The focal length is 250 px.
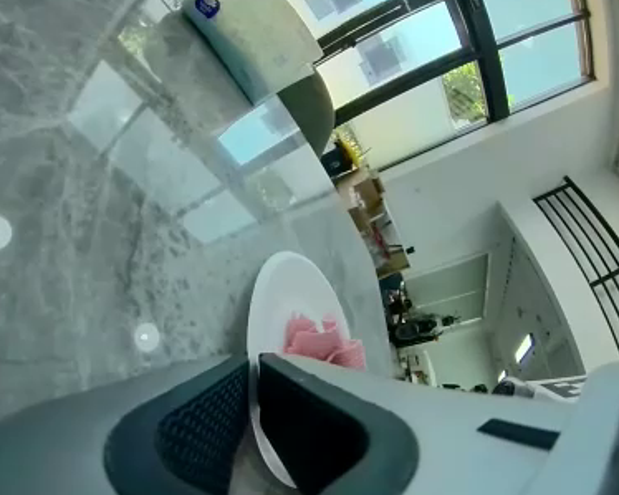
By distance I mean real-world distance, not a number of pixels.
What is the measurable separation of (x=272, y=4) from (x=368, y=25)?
9.970ft

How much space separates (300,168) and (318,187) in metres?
0.059

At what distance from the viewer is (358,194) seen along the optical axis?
9.903 feet

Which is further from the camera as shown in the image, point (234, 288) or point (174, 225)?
point (234, 288)

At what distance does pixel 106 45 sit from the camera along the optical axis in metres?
0.085

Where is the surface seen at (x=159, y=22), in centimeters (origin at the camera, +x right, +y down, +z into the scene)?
(-11.3, -18.7, 13.3)

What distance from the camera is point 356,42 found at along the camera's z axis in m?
2.317

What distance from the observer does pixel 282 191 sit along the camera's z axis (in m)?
0.243

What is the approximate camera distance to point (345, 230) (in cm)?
43.7

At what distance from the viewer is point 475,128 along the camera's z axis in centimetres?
303.9

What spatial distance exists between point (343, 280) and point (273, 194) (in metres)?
0.173

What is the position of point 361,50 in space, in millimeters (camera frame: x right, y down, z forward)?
(688, -2209, 2398)

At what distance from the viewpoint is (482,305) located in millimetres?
5981

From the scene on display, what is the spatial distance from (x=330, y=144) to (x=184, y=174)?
10.772 ft

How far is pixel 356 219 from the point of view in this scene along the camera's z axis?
9.589 feet

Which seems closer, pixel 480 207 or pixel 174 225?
pixel 174 225

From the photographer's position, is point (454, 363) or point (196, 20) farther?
point (454, 363)
